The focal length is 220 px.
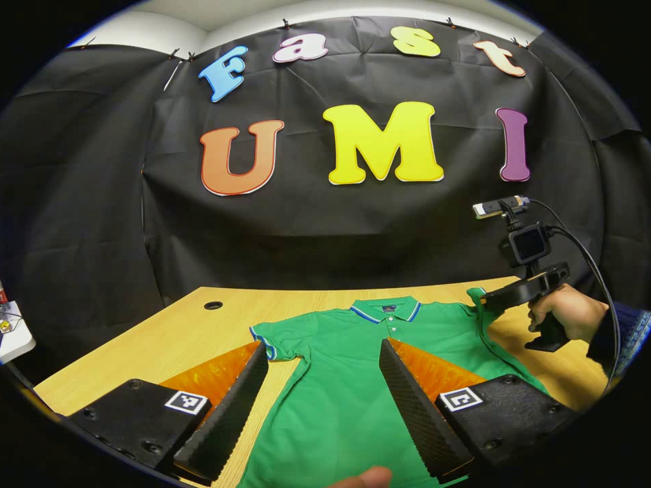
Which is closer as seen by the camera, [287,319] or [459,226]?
[287,319]

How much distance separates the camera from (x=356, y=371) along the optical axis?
0.27m

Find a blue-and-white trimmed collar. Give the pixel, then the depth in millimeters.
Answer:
(386, 310), 435 millimeters

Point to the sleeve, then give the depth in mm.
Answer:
[274, 339], 358 mm

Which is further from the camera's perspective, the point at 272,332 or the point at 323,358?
the point at 272,332

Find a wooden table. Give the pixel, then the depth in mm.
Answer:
(179, 332), 362 mm

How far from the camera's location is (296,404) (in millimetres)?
210

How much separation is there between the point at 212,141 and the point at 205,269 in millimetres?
515

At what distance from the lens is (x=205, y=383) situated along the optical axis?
7.4 centimetres

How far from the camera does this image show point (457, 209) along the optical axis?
53.3 cm

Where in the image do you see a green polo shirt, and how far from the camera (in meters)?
[342,400], 0.216 meters

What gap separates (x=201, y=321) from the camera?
16.42 inches

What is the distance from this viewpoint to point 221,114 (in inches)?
23.22

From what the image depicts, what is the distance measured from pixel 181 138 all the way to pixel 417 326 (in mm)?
981

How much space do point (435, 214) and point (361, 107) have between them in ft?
1.39

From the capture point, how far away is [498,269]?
541 mm

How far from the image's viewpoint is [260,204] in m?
0.62

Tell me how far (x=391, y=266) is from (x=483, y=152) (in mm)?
486

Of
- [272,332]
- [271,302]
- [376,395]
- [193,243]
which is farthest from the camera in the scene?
[193,243]

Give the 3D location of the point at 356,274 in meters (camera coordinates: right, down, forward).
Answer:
(0.091, 0.103, 0.628)

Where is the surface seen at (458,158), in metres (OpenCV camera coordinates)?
(0.379, -0.277, 0.492)
